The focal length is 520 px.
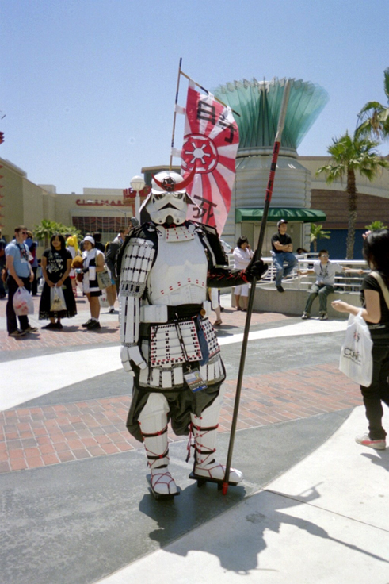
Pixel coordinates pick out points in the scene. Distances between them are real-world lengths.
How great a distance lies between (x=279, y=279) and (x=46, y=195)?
171ft

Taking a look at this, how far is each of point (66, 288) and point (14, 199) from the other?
41.0 metres

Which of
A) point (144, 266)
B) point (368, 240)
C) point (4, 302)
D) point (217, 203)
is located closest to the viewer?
point (144, 266)

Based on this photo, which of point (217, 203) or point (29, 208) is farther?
point (29, 208)

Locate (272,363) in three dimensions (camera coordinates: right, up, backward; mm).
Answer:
(1048, -948, -6938)

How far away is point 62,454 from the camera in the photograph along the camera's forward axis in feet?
12.7

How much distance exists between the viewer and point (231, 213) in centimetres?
2608

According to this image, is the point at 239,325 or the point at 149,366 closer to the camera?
the point at 149,366

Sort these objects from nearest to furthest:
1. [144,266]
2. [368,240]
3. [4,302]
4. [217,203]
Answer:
[144,266]
[368,240]
[217,203]
[4,302]

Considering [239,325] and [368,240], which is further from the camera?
[239,325]

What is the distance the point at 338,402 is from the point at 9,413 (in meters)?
3.20

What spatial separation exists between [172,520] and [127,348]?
0.99 m

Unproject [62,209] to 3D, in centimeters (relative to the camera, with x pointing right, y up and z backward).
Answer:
(-1594, 994, -6294)

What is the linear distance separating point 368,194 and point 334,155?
68.6ft

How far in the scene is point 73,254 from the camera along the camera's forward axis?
14211mm

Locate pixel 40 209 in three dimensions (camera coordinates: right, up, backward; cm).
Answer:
(-1654, 878, -5559)

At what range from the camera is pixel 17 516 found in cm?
295

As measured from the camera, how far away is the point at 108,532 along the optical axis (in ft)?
9.12

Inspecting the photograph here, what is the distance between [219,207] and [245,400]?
1.96 metres

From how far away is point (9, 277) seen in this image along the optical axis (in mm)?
9008

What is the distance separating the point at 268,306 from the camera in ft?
42.0

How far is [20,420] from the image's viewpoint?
4664mm

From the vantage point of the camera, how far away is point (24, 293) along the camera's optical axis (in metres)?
8.75
